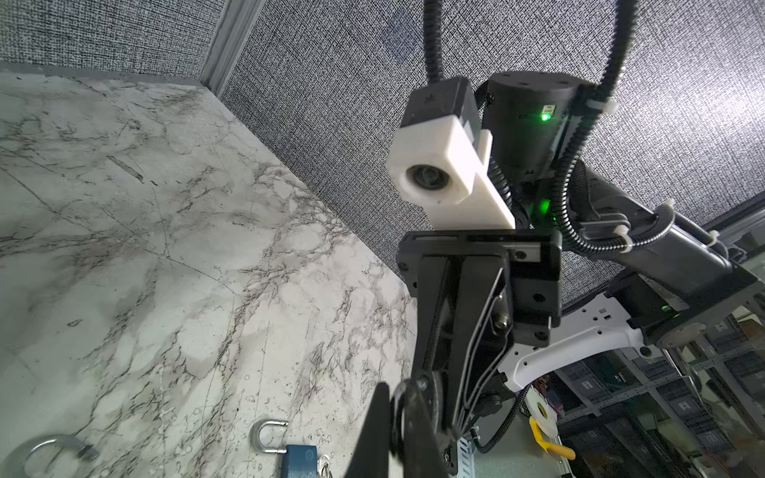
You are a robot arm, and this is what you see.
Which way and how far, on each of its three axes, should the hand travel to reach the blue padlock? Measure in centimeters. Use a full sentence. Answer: The gripper-frame move from the fingertips to the blue padlock is 9.8 cm left, 23.1 cm down and 10.1 cm forward.
